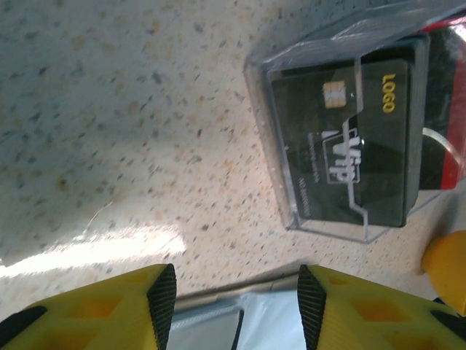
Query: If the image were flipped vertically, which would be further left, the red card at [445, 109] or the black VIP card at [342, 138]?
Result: The black VIP card
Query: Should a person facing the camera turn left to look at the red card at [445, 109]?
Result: Yes
